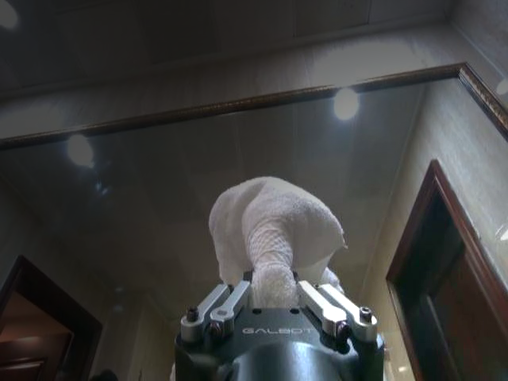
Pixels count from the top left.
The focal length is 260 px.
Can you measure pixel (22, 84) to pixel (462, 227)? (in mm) 1836 millimetres
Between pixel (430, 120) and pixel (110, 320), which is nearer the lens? pixel (430, 120)
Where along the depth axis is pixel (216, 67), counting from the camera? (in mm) 1006 millimetres
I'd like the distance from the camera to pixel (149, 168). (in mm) 1342 millimetres
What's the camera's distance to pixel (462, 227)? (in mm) 980 millimetres
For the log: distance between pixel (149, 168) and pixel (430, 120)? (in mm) 1359 millimetres
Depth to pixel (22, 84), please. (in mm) 1083 millimetres
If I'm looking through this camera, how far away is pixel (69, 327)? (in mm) 1819 millimetres
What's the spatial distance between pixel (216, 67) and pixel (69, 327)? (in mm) 1801 millimetres
